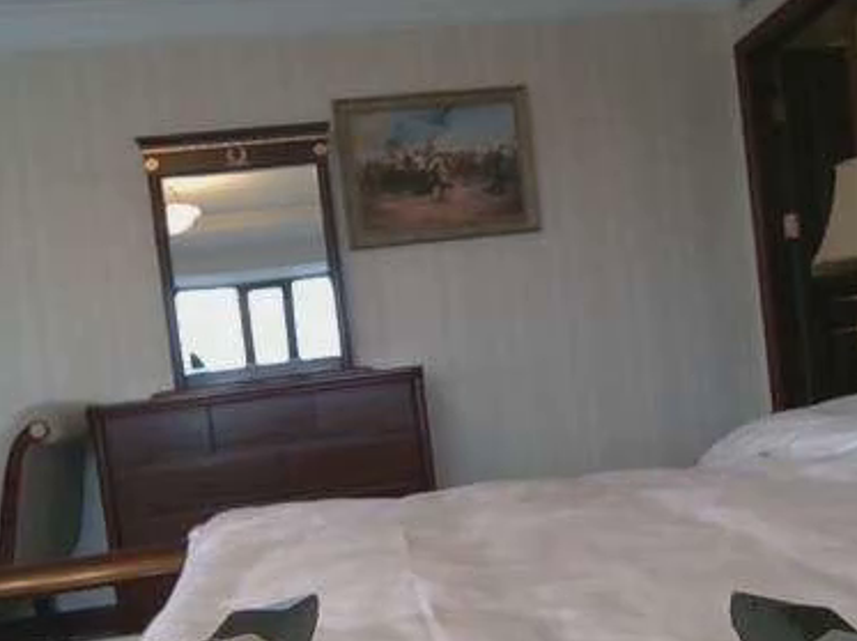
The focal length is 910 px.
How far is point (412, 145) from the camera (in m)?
3.690
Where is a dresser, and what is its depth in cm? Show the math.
Location: (343, 433)
Edge pixels: (101, 481), (425, 429)
Apparent size = √((425 − 101)² + (481 − 429)²) = 328 px
True size ≈ 111.8 cm
Distance = focal length × true size / apparent size = 910 × 111.8 / 328 = 310.2 cm
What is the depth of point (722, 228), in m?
3.946
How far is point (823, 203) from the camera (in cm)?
376.8
